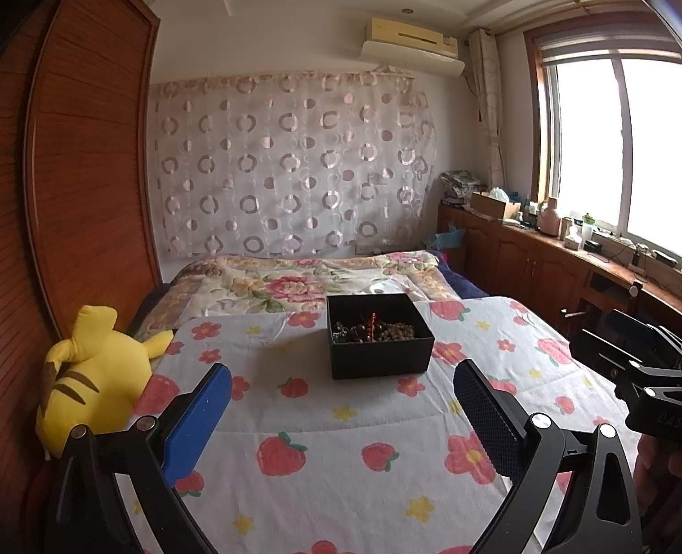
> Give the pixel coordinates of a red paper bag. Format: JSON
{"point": null}
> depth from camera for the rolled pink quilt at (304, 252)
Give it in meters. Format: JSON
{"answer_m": null}
